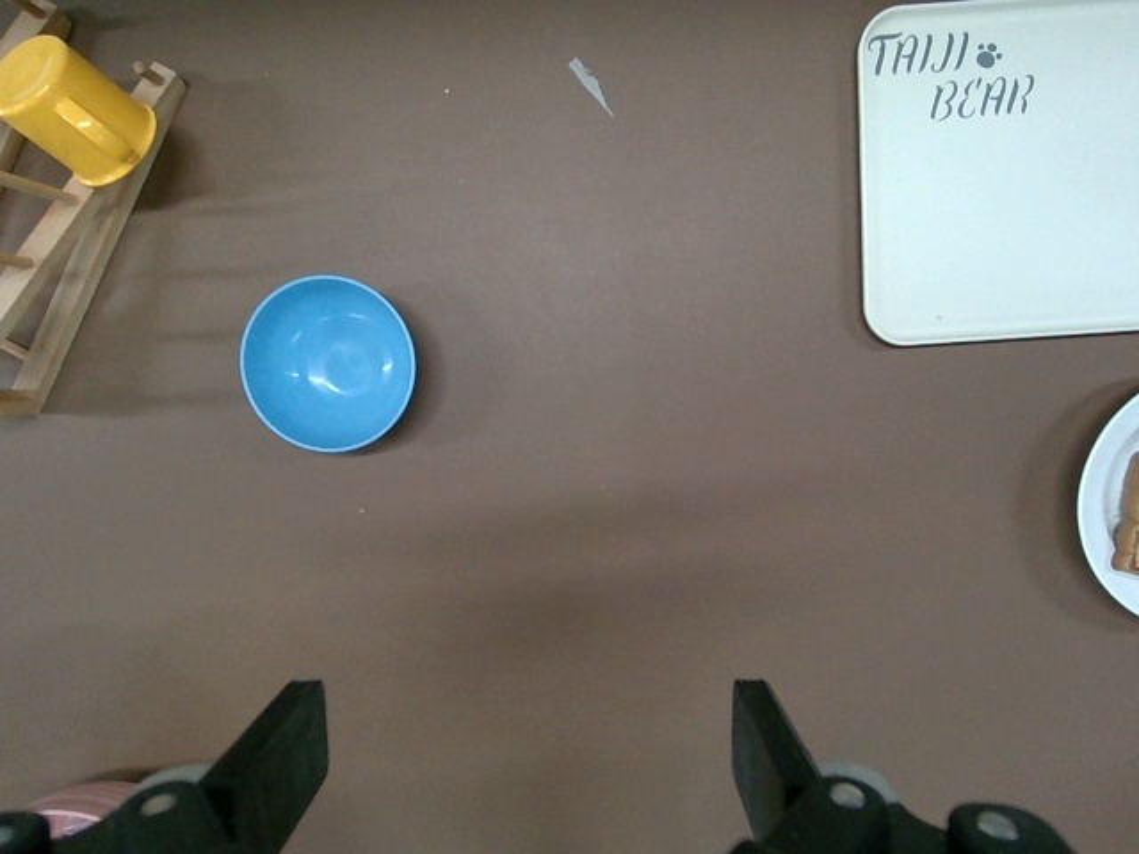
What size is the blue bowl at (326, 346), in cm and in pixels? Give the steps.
Real span ≈ 13.5 cm
Opposite edges: (328, 276), (328, 451)
Span in pixels = 451 - 276 = 175 px
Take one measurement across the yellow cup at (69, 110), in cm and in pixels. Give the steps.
Real span ≈ 6.4 cm
Opposite edges: (41, 147), (99, 73)
Span in pixels = sqrt((99 - 41)^2 + (147 - 73)^2) = 94 px
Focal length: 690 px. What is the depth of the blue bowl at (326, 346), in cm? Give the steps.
Distance = focal length * real span / span in pixels = 690 * 13.5 / 175 = 53.2 cm
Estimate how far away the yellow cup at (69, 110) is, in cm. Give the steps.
Distance = focal length * real span / span in pixels = 690 * 6.4 / 94 = 47.0 cm
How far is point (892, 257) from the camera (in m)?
0.561
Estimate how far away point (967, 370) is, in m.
0.570
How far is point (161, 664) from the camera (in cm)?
60.0
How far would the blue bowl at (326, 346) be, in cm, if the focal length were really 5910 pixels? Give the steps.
Distance = focal length * real span / span in pixels = 5910 * 13.5 / 175 = 455.9 cm
